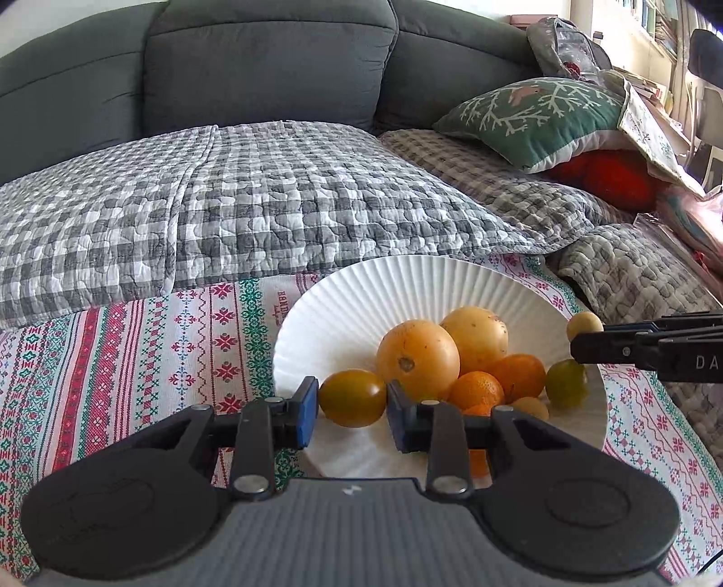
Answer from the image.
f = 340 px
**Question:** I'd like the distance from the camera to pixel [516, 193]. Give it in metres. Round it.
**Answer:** 0.40m.

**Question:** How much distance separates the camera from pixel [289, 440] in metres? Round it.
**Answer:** 0.10m.

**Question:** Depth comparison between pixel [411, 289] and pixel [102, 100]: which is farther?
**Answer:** Pixel [102, 100].

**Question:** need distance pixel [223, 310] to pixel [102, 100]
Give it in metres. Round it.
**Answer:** 0.71m.

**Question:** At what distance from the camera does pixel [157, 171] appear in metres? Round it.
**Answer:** 0.34m.

